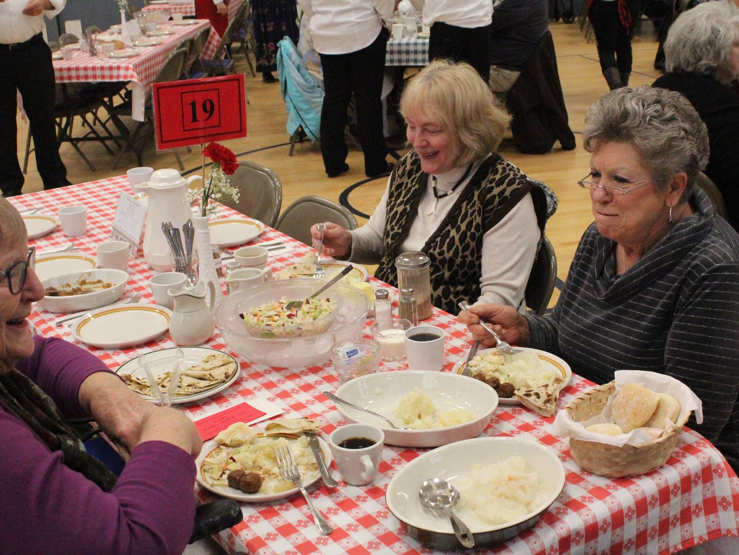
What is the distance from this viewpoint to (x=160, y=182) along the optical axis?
2.62m

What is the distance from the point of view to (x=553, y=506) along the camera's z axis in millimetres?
1376

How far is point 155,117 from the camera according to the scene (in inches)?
102

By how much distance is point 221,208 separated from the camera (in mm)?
3265

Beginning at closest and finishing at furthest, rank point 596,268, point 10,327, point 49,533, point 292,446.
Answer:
point 49,533 < point 10,327 < point 292,446 < point 596,268

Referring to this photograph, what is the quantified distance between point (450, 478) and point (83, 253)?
184 cm

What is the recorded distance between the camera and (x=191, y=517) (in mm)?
1285

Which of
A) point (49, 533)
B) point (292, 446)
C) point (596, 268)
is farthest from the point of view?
point (596, 268)

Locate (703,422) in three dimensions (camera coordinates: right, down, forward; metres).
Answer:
(0.74, 0.32, 1.77)

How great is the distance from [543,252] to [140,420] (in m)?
1.46

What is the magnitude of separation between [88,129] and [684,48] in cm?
677

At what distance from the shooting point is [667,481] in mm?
1437

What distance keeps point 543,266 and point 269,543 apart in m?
1.51

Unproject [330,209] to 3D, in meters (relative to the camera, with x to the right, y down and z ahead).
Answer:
(-0.16, -0.27, 3.21)

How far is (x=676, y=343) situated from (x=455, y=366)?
0.50 metres

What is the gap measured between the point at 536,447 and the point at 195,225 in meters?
1.39

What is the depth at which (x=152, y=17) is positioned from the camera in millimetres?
8811

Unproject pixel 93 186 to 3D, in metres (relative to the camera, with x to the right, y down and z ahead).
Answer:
(-1.28, -0.42, 3.73)

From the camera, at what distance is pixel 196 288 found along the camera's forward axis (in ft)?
6.94

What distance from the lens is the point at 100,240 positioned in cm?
302

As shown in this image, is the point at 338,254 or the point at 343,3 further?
the point at 343,3

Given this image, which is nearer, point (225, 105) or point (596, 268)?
point (596, 268)

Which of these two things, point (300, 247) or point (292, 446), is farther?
point (300, 247)
